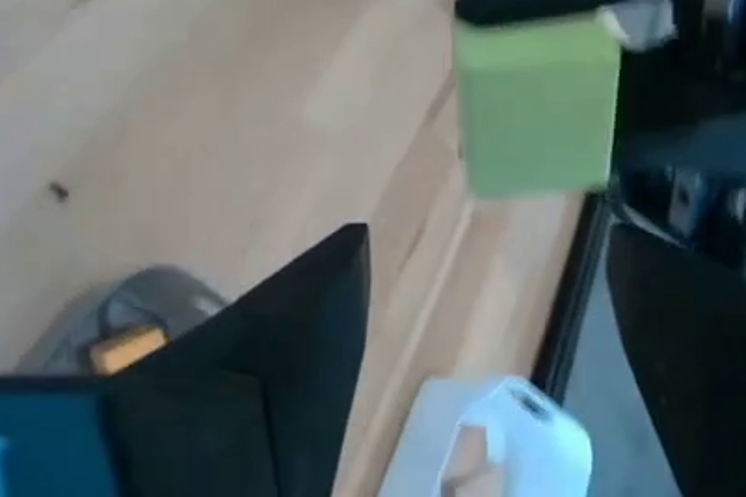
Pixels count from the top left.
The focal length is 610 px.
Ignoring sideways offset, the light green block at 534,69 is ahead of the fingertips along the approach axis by 0.8 in.
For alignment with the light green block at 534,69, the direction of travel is right.
